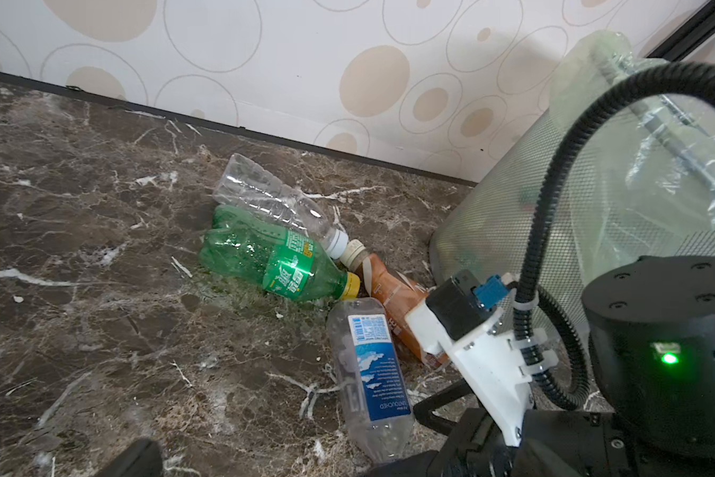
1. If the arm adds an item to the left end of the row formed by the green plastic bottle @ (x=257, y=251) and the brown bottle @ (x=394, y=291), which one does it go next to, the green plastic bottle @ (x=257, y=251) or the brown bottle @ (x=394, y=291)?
the green plastic bottle
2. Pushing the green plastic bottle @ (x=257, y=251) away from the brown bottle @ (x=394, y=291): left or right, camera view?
left
